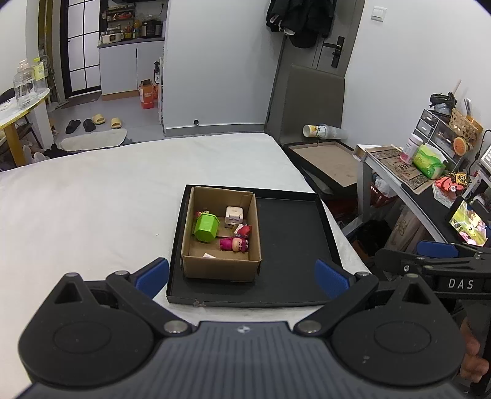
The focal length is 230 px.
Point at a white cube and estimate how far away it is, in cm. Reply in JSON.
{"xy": [233, 216], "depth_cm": 56.2}
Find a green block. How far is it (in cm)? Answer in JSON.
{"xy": [206, 228], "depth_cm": 51.5}
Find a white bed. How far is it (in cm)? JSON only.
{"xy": [91, 196], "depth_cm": 60.9}
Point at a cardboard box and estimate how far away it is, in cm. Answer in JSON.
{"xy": [220, 267], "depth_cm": 43.7}
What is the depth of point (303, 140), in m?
1.128
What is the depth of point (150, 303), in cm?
6.9
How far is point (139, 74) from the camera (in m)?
2.267
